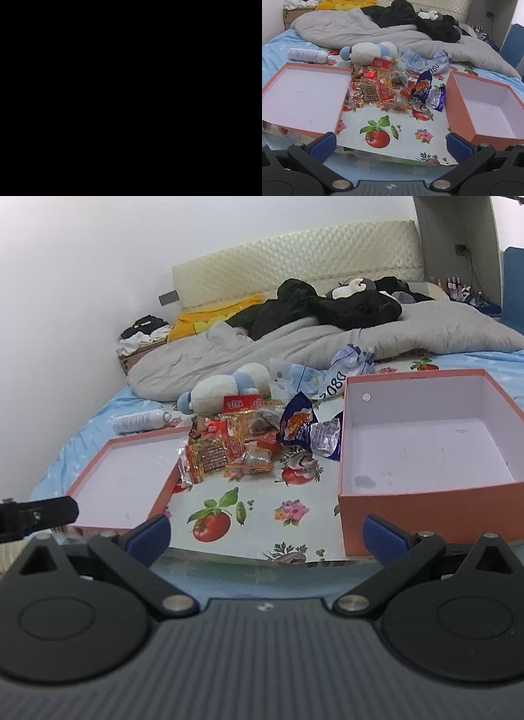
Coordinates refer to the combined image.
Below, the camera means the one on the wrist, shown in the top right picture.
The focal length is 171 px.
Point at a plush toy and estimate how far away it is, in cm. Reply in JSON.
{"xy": [367, 53], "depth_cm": 68.5}
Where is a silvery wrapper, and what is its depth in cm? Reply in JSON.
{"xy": [435, 97], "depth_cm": 63.1}
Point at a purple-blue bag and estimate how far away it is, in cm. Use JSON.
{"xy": [423, 88], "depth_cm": 61.5}
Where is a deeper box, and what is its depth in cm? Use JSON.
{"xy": [495, 108], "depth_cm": 66.8}
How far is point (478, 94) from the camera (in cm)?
67.6
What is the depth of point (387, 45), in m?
0.767
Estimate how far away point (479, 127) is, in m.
0.556
